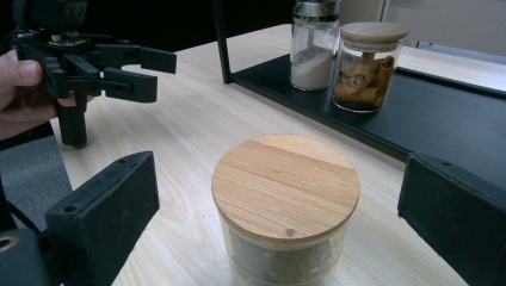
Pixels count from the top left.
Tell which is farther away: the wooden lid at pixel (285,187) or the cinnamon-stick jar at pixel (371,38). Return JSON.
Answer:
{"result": "cinnamon-stick jar"}
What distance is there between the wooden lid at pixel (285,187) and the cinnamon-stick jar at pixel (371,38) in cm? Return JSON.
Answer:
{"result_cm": 23.8}
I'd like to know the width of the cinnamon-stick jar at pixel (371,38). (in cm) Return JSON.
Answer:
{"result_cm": 6.9}
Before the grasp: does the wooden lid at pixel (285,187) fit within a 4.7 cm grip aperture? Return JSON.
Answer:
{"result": false}
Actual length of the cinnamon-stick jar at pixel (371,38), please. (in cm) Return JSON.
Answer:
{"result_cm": 10.8}
